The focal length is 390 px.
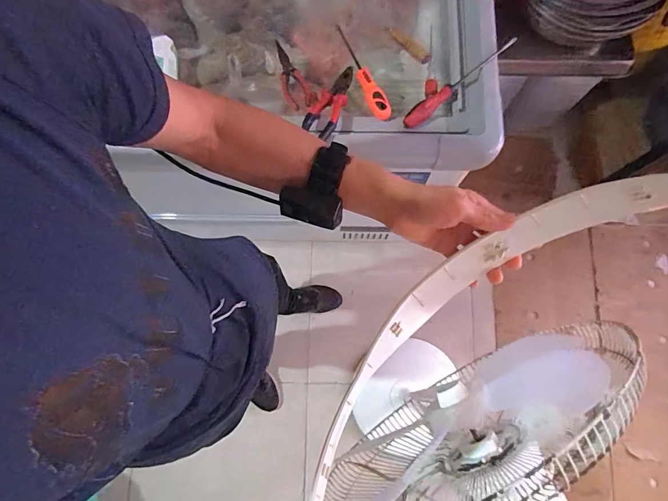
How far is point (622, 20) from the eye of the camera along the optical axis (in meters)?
0.958

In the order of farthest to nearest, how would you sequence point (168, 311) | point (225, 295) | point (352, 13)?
point (352, 13)
point (225, 295)
point (168, 311)

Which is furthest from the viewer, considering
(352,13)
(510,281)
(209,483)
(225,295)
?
(510,281)

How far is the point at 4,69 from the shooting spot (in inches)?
8.18

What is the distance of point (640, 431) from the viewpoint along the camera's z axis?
4.229 feet

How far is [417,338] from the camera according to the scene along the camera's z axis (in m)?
1.429

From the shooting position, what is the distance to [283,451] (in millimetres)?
1343

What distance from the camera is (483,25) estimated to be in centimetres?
78.3

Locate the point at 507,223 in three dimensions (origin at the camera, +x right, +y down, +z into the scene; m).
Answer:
(0.180, -0.028, 0.406)

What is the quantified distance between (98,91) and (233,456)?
134.0cm

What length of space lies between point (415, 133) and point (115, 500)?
140.0 cm

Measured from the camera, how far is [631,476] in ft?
4.137

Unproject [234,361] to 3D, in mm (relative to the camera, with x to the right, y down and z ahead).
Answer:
(-122, 136, 486)

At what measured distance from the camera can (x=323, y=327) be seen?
4.580 ft

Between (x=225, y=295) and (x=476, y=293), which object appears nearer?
(x=225, y=295)

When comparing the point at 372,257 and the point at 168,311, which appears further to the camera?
the point at 372,257

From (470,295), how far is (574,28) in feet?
2.754

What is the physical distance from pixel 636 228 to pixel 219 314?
155.7cm

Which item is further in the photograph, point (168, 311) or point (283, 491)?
point (283, 491)

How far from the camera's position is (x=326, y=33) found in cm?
96.6

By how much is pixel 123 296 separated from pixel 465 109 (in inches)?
25.74

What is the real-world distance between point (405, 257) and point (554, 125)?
0.735m

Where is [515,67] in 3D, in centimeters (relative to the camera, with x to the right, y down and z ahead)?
(53.2, -53.4, 114.3)
